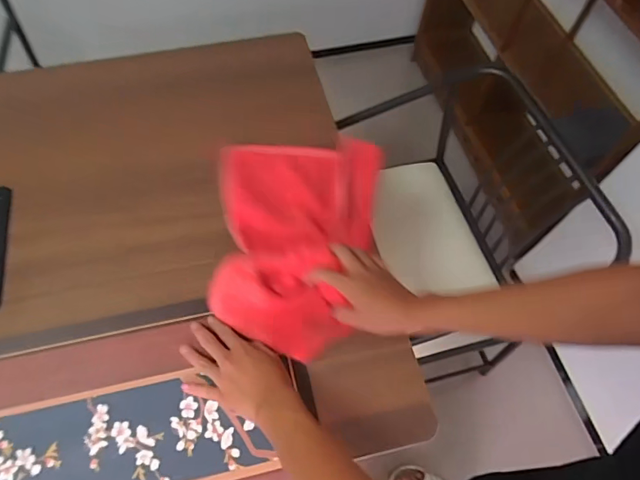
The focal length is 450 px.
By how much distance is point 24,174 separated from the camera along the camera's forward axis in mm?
731

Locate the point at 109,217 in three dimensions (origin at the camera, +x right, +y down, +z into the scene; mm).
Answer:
(-336, -36, 694)

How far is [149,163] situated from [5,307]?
1.004 feet

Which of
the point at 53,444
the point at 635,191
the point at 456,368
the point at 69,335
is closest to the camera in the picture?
the point at 53,444

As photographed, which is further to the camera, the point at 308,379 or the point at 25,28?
the point at 25,28

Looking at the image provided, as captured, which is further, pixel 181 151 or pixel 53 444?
pixel 181 151

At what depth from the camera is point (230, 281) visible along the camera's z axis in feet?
1.921

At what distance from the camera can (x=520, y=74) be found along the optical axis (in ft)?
4.333

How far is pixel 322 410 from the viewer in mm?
552

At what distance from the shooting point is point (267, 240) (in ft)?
2.059

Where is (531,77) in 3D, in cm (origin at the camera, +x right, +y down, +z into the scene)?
(60.1, -46.3, 130.5)

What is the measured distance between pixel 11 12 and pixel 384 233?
118.0 cm

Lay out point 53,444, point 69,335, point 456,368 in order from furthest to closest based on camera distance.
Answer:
1. point 456,368
2. point 69,335
3. point 53,444

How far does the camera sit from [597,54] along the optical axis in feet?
4.268

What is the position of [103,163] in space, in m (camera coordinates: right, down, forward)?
(-0.367, -0.129, 0.740)

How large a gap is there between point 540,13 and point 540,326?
1.131 m

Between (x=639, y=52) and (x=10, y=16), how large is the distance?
1747 millimetres

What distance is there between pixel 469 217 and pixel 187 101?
0.652 metres

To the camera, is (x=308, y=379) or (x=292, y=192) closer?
(x=308, y=379)

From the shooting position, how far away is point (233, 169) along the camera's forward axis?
709mm

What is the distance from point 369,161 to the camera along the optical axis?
29.68 inches

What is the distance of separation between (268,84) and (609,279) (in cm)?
68.5

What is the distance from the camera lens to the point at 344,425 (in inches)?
21.57
